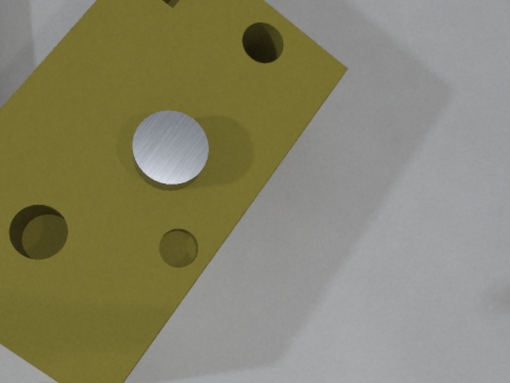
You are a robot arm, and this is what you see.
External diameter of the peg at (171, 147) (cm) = 2.8
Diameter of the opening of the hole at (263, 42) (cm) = 1.8
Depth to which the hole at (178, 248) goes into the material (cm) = 0.7
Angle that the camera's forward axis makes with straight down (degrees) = 17
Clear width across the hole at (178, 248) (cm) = 1.5
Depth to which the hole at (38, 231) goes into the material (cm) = 2.4
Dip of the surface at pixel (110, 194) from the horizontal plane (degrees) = 0
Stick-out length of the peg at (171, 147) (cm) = 1.2
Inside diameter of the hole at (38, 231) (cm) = 2.1
